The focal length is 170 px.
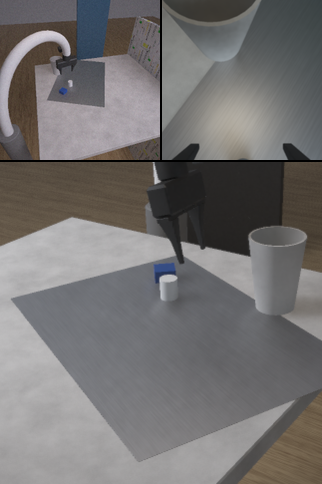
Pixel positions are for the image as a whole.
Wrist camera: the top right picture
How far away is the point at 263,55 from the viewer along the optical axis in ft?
0.749

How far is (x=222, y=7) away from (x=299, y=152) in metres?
0.175

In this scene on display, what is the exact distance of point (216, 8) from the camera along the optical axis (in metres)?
0.202

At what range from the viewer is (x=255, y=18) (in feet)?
0.783

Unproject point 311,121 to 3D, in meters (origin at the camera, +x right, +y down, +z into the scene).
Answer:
(0.091, 0.054, 0.214)

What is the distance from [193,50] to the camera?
0.224 m

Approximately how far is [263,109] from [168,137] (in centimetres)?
12.1

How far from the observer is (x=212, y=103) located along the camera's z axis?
0.211 metres

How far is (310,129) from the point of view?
212mm

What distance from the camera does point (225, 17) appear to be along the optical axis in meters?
0.218

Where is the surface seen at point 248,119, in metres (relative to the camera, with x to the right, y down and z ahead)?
(0.009, 0.050, 0.210)

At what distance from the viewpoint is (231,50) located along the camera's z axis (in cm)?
18.2

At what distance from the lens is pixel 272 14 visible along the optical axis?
242 mm

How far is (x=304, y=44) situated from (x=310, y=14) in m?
0.051

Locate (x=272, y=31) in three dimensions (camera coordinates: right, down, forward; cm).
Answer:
(4.3, -7.0, 23.6)
